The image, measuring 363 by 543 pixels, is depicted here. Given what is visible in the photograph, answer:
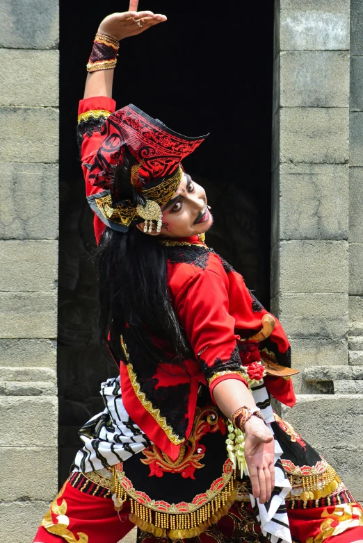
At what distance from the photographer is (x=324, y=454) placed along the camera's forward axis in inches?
387

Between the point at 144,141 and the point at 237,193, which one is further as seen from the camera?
the point at 237,193

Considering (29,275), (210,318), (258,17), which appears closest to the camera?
(210,318)

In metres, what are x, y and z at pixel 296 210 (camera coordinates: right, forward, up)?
(0.71, 10.42, 0.38)

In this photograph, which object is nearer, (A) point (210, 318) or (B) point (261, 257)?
(A) point (210, 318)

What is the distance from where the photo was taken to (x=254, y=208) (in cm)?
1487

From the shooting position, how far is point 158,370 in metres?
6.11

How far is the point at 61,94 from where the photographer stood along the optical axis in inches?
581

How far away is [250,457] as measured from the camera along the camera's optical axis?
202 inches

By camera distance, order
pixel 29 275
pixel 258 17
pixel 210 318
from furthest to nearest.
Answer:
pixel 258 17, pixel 29 275, pixel 210 318

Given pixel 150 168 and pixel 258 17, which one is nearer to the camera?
pixel 150 168

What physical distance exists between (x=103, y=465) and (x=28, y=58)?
4.58 metres

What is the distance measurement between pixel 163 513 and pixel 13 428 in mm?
3815

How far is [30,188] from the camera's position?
10203 mm

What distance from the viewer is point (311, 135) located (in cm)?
1050

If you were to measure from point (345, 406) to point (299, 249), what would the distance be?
108cm

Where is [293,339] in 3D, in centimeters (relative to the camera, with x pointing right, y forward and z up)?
(67, 1022, -41)

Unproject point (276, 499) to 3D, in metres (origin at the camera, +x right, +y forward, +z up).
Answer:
(0.32, 5.79, -0.78)

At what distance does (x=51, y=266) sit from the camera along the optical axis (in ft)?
33.3

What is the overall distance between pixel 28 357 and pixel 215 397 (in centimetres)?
474

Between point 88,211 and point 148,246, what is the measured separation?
8.89 metres

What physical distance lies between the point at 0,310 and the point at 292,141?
209 cm

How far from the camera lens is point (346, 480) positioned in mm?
9852
